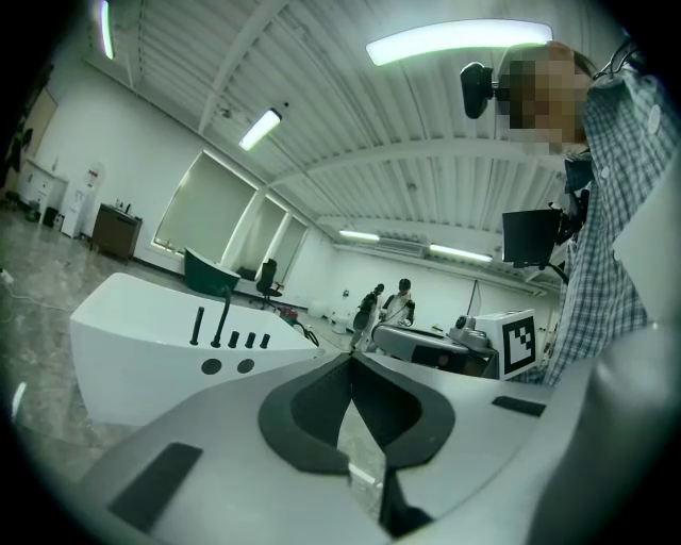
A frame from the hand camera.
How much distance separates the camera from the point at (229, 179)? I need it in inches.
Somewhere near 120.7 inches.
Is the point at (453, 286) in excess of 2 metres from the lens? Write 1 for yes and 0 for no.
1
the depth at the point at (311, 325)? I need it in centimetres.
The camera is 415.5 centimetres from the point at (311, 325).
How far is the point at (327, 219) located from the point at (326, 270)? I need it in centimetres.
The distance is about 202.0 centimetres.
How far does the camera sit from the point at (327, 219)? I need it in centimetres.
Roughly 458.4 centimetres from the viewpoint.
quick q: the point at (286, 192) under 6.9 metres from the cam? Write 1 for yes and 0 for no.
1
